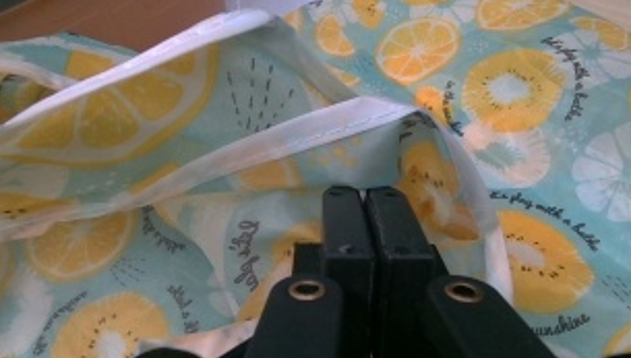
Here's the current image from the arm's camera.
Operator: Estimate the true distance between the point at [367, 179] and the point at [332, 191]. Report lengths in centimeters. Write numbers in words.
Robot: two centimetres
Operator: Could you estimate how far the point at [110, 168] is from the camera? Report lengths in centimeters. Write numbers in words.
Robot: fifteen centimetres
Operator: From this vantage point, how far off is the point at [67, 356]? Report lengths in centimeters. Write numbers in words.
Robot: sixteen centimetres
Operator: What's the depth to the point at [332, 191]? Report lengths in centimeters. Write numbers in words.
Robot: eleven centimetres
Operator: Compute the norm of the vector from the point at [578, 303] to the point at [67, 356]. Report lengths in centimeters. Write numbers in words.
Robot: eighteen centimetres
Operator: Estimate the real-world distance between the point at [458, 3] and the point at [110, 168]. Report lengths in centimeters. Write numbers in words.
Robot: twenty-two centimetres
Operator: What is the distance between the camera and the point at [578, 303]? Report lengths in centimeters. Write numbers in words.
Robot: sixteen centimetres
Operator: Camera-to-point at [85, 96] range? Report lengths in centimeters. Write numbers in words.
Robot: twelve centimetres
